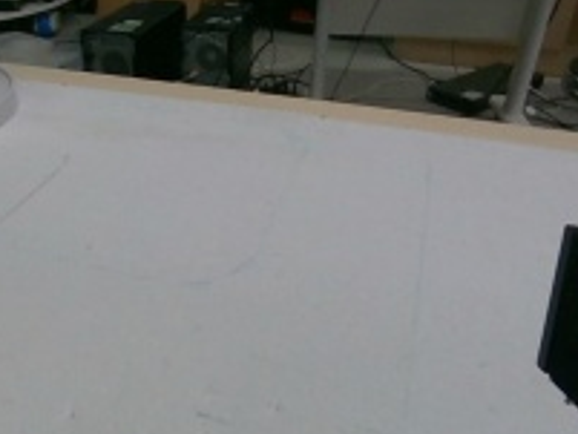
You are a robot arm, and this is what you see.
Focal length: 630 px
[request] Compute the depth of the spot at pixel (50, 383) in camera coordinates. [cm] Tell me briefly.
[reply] The camera sees the spot at pixel (50, 383) at a depth of 21.0 centimeters.
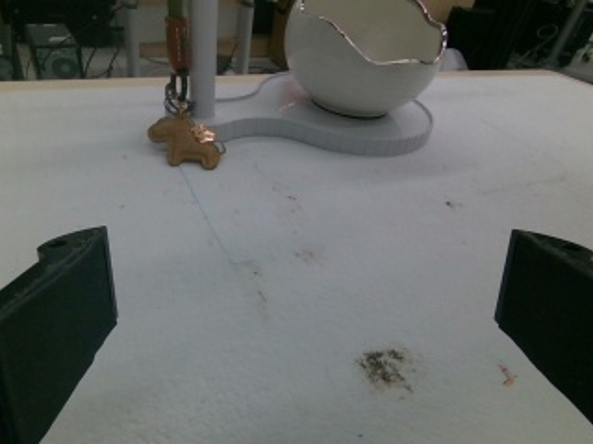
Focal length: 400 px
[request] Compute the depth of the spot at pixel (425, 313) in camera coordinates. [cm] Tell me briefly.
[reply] The camera sees the spot at pixel (425, 313) at a depth of 20.6 centimeters.
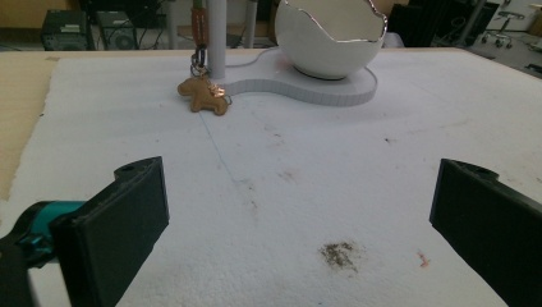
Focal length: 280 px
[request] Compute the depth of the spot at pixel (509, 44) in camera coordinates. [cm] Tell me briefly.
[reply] The camera sees the spot at pixel (509, 44) at a depth of 337.1 centimeters.
